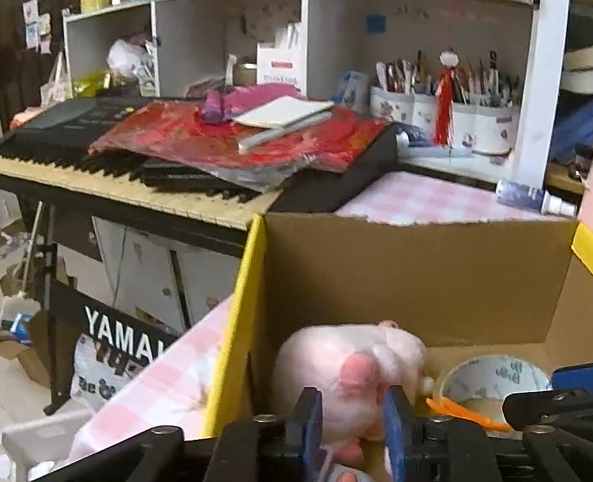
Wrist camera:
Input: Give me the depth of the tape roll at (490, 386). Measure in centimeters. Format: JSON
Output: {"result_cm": 29.0}
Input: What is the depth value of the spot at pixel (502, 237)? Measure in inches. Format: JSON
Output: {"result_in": 11.9}
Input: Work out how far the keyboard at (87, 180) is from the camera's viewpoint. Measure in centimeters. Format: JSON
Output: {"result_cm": 69.7}
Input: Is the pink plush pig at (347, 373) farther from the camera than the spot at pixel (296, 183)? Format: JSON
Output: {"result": false}
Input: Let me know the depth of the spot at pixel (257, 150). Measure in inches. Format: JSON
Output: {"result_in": 24.2}
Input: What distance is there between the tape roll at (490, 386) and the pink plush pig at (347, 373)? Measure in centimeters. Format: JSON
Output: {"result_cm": 12.8}
